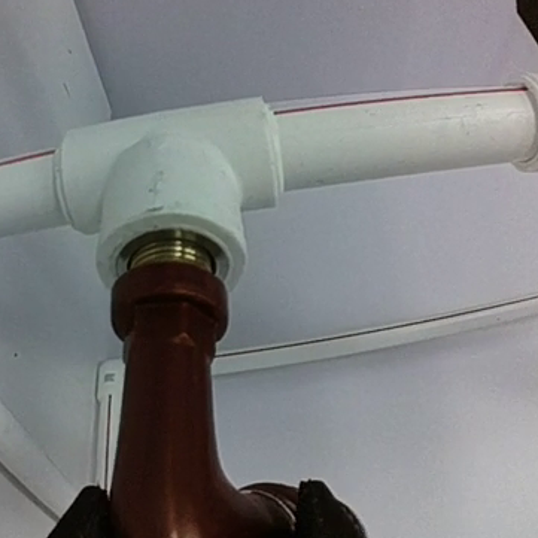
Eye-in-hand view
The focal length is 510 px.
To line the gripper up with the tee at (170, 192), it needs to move 0.4in to the left.
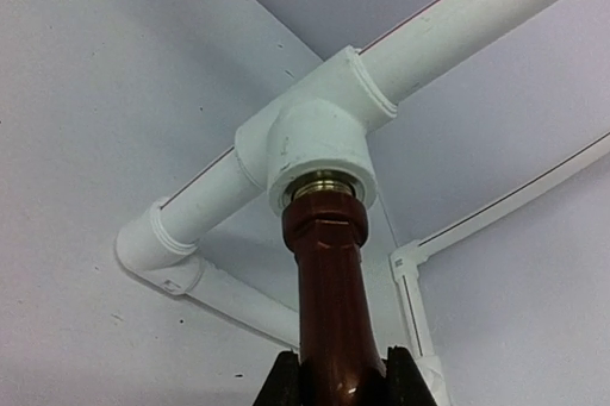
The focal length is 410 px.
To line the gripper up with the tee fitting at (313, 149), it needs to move 0.5in to the left.
